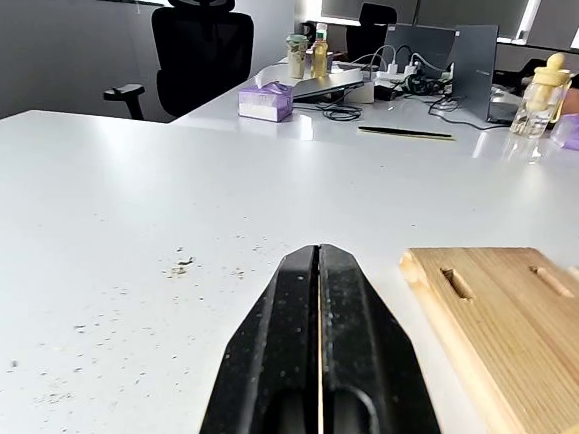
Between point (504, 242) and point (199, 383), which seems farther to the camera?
point (504, 242)

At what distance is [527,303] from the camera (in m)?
0.226

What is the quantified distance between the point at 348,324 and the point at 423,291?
0.219m

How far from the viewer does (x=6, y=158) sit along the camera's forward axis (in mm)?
452

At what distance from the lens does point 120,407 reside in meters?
0.179

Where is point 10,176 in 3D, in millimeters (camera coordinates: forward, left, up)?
(410, 352, 50)

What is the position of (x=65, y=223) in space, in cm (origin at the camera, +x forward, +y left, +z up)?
(33.0, 23.0, -0.7)

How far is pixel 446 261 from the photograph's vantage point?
266 mm

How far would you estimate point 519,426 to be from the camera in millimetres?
148

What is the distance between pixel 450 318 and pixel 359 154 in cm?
39.4

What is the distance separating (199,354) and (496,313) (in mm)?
219

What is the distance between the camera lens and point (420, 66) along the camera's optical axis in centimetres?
133.2

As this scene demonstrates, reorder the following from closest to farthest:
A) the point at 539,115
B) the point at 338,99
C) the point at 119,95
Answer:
the point at 539,115 < the point at 338,99 < the point at 119,95

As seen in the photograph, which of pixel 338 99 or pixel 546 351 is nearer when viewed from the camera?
pixel 546 351

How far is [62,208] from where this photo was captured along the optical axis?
1.162ft

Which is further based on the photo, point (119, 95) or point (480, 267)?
point (119, 95)

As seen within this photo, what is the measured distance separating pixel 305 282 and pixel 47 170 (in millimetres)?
486

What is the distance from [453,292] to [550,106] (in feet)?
2.439

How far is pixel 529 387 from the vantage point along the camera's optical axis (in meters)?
0.166

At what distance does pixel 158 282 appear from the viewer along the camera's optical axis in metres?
0.265

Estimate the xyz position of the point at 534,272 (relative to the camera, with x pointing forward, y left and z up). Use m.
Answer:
(0.263, -0.226, -0.051)

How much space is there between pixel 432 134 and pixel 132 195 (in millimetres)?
634

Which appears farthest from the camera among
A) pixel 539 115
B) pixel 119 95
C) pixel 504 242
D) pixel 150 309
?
pixel 119 95
